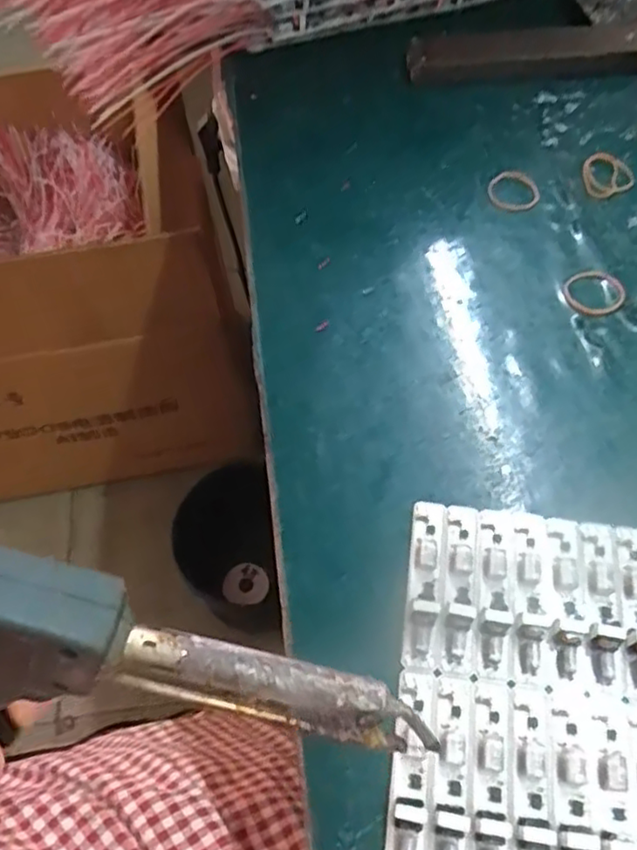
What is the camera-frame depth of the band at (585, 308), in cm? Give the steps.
Edge pixels: (562, 294), (626, 294)
Physical size across the view ~ 3.5 cm
Apparent size = 626 - 562 = 64 px
Focal length ~ 680 px
Distance from the camera = focal length * physical size / apparent size = 680 * 3.5 / 64 = 37.2 cm
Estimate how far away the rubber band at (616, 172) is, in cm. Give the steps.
Edge pixels: (582, 176), (634, 176)
Physical size across the view ~ 3.2 cm
Apparent size = 634 - 582 = 52 px
Distance from the camera = focal length * physical size / apparent size = 680 * 3.2 / 52 = 41.8 cm
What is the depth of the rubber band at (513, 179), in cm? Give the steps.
Edge pixels: (486, 191), (539, 192)
Physical size across the view ~ 3.2 cm
Apparent size = sqrt((539 - 486)**2 + (192 - 191)**2) = 53 px
Distance from the camera = focal length * physical size / apparent size = 680 * 3.2 / 53 = 41.1 cm
